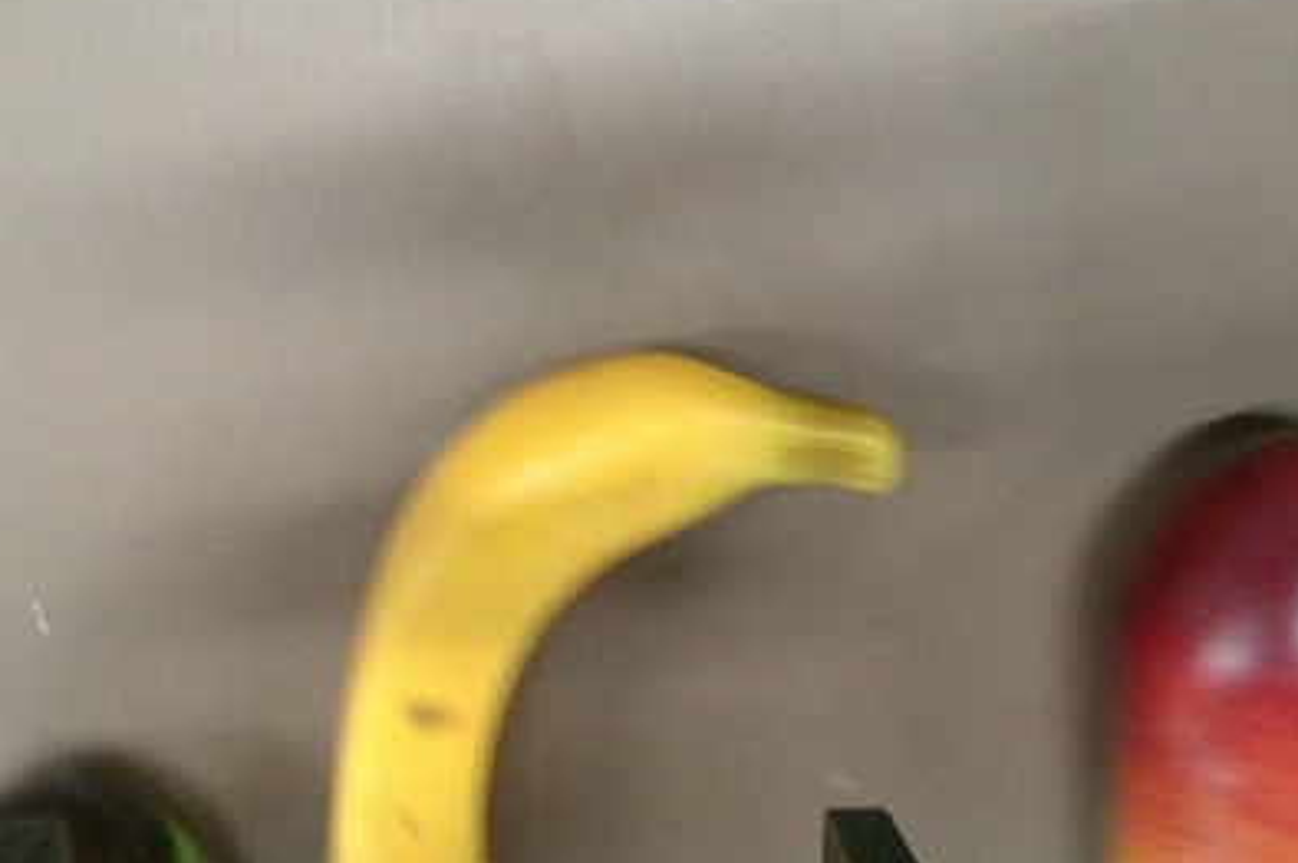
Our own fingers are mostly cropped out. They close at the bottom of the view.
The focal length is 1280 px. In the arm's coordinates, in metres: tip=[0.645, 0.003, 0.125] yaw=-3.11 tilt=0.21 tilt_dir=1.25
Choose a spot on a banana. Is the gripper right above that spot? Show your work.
Banana: at (495, 660)
Spot straight below the gripper: (514, 542)
Error right in the picture ≈ -0.005 m
Error up in the picture ≈ -0.026 m
Picture right, in the arm's axes = (cos(yaw), sin(yaw)) = (cos(-3.11), sin(-3.11)) = (-1.000, -0.032)
Picture up, in the arm's axes = (-sin(yaw), cos(yaw)) = (0.032, -1.000)
Move = error right * picture right + error up * picture up = -0.005 * (-1.000, -0.032) + (-0.026) * (0.032, -1.000) = (0.004, 0.026) m
Target = tip + move = (0.645, 0.003) + (0.004, 0.026) = (0.649, 0.029) m
Length of the move = sqrt(0.004^2 + 0.026^2) = 0.026 m
Lined up (within 0.02 m)? 0.026 >= 0.02, so no
